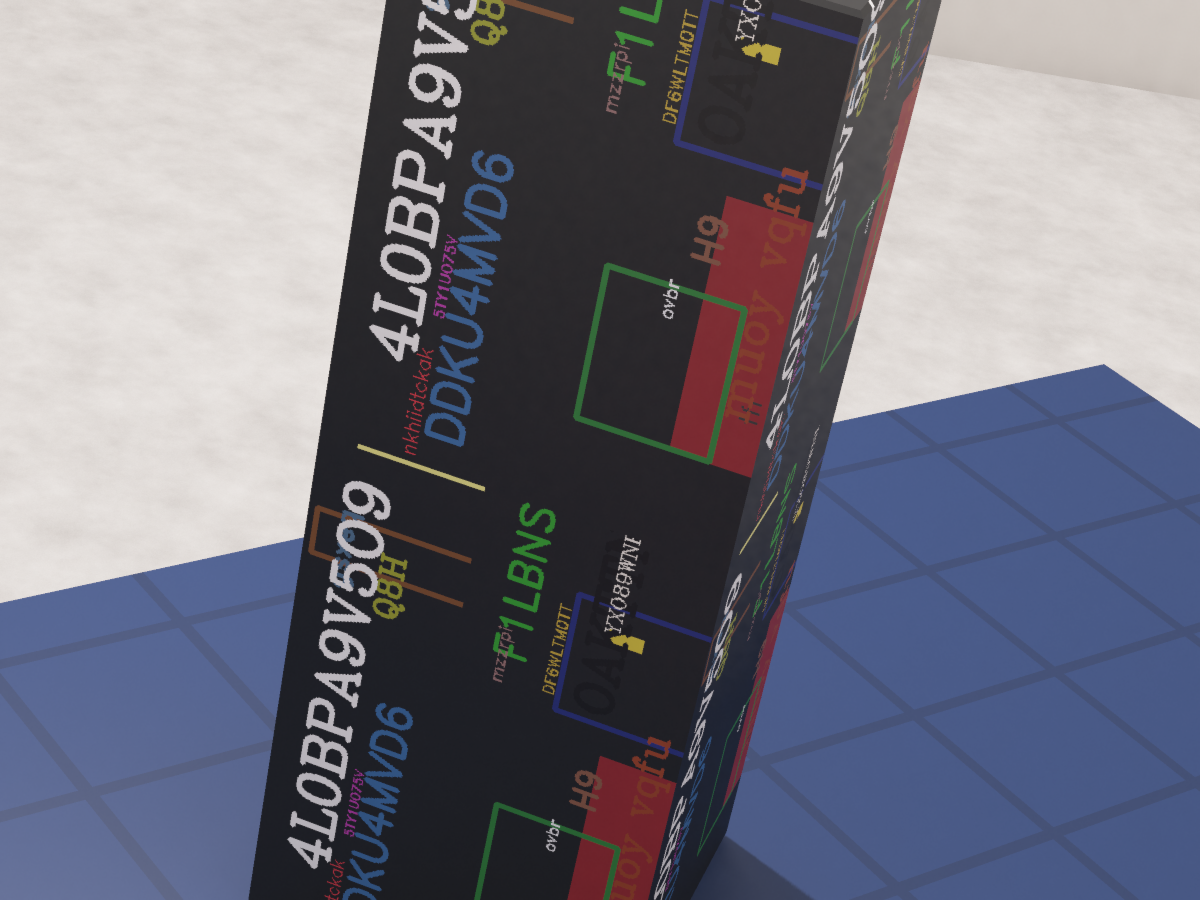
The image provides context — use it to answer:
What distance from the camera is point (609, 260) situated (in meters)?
0.399

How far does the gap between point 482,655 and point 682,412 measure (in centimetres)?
5.8

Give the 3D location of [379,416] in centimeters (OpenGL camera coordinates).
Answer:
(-3.4, 0.5, -42.3)

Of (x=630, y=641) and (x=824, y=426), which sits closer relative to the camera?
(x=630, y=641)

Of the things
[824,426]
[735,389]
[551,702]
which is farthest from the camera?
[824,426]

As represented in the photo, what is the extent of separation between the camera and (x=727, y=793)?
1.643 feet

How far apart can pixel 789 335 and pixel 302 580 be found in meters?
0.095

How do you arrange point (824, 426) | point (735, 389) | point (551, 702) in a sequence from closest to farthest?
1. point (735, 389)
2. point (551, 702)
3. point (824, 426)

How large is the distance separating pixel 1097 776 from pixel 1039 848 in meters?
0.032

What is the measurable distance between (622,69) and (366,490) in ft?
0.277

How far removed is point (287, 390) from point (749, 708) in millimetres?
1835

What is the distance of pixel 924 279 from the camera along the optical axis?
272.7 centimetres

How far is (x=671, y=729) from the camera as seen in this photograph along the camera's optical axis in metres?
0.430

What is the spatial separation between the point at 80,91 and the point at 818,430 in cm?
237.8

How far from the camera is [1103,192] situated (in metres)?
3.009

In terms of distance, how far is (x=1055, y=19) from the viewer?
3.266 m

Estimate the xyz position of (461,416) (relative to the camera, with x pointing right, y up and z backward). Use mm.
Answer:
(-21, 5, -418)

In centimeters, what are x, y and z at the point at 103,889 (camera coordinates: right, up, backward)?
(-8.6, -7.6, -47.3)

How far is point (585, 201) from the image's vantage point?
1.298 feet

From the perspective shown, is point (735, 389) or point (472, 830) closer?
point (735, 389)

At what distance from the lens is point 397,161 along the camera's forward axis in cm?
40.3

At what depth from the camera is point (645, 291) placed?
39.9cm

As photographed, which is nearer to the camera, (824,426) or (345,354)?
(345,354)
